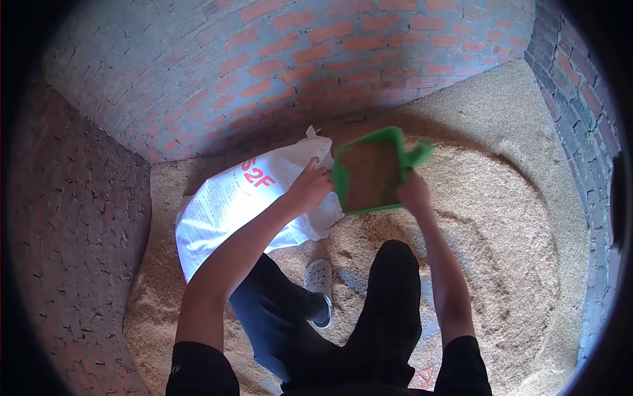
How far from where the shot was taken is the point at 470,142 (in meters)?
0.749

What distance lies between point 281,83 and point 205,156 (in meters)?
0.784

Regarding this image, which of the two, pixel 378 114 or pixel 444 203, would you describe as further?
pixel 378 114

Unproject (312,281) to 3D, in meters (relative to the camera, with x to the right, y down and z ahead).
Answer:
(-0.020, 0.314, 0.769)

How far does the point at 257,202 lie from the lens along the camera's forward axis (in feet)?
2.282

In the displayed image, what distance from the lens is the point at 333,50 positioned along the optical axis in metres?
0.620

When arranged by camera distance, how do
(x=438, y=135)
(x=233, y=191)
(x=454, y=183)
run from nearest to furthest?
(x=233, y=191), (x=454, y=183), (x=438, y=135)

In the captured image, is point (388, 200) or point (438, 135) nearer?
point (388, 200)

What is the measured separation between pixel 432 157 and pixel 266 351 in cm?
91.4

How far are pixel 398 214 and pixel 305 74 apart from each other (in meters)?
0.722

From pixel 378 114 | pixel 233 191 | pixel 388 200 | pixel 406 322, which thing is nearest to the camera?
pixel 406 322

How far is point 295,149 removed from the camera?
1.816ft

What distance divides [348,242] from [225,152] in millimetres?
971

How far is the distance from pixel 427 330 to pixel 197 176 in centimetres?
156.9

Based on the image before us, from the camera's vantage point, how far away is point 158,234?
1.015 m

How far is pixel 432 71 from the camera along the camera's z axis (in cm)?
70.4

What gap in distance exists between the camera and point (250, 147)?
3.964 feet

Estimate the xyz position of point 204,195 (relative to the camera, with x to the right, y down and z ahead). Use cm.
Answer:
(-47.3, -3.0, 75.1)

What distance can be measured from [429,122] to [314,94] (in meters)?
0.597

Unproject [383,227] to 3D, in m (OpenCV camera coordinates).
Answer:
(0.274, 0.104, 0.806)

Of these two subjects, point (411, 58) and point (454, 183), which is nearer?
point (411, 58)

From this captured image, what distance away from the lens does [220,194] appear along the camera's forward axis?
0.701m

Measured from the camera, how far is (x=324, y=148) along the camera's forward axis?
54.7 centimetres
